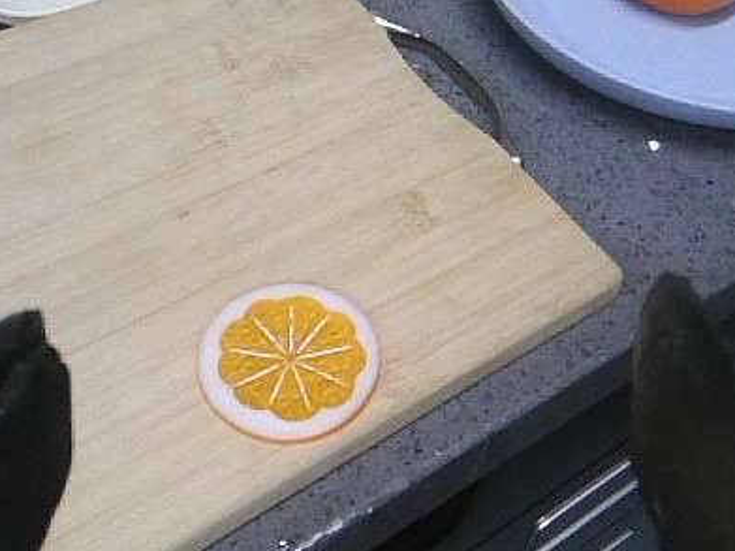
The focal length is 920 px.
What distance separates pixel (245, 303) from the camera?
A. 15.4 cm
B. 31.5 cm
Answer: B. 31.5 cm
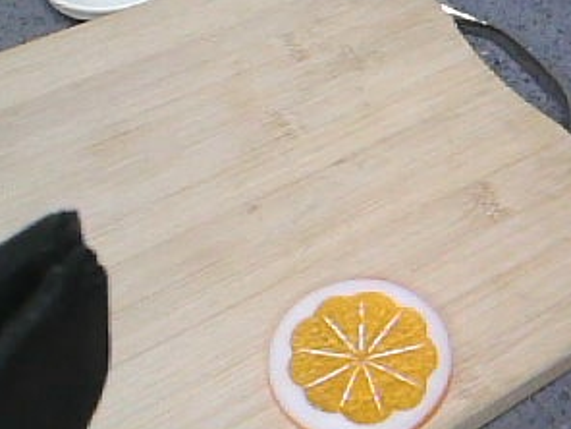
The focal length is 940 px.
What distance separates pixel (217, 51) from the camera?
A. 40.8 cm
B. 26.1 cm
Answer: A. 40.8 cm
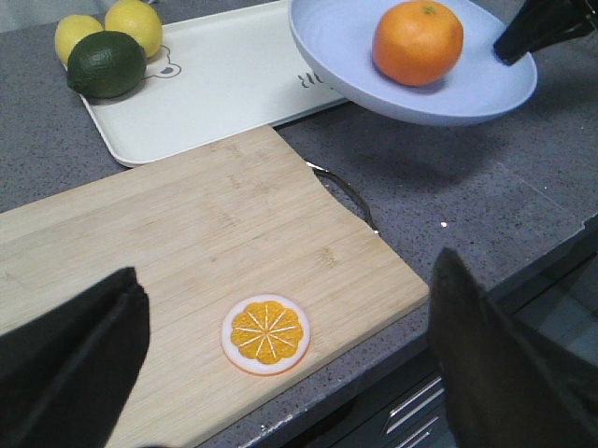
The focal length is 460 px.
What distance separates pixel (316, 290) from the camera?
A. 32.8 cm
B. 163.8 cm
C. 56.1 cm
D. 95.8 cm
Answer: A. 32.8 cm
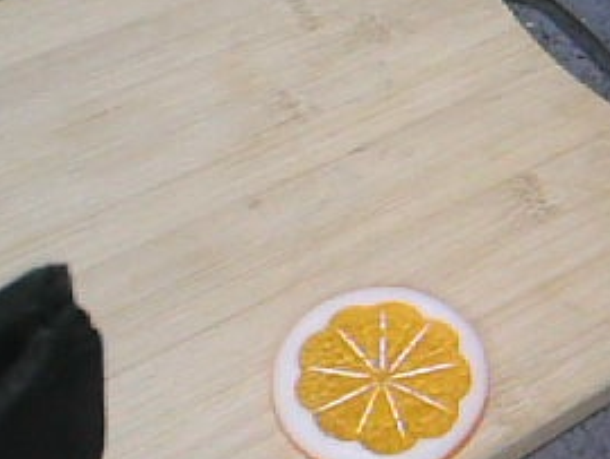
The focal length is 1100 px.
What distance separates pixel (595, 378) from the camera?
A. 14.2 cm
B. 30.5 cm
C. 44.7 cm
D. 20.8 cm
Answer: B. 30.5 cm
